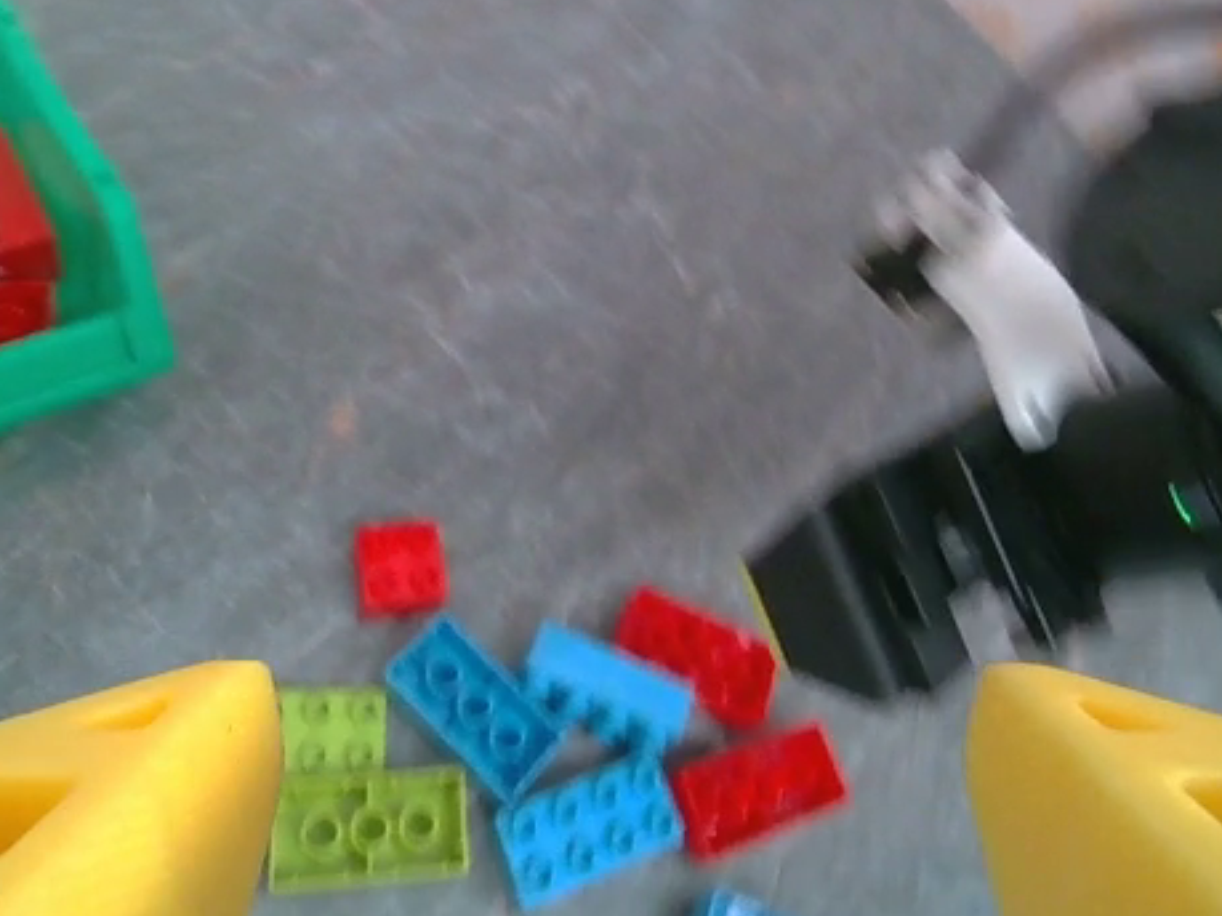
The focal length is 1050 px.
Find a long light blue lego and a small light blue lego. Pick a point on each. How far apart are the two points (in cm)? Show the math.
Long light blue lego: pixel (445, 677), depth ≈ 38.7 cm
Small light blue lego: pixel (595, 685), depth ≈ 38.6 cm
Offset across the image ≈ 5.5 cm
Depth offset = 38.7 − 38.6 = 0.1 cm
Total distance = √(offset across the image² + depth offset²) = √(5.5² + 0.1²) = 5.5 cm
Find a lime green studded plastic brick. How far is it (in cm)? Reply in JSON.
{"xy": [350, 826], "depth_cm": 35.3}
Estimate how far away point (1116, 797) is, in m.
0.07
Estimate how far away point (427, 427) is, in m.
0.46
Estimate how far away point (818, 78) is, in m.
0.68
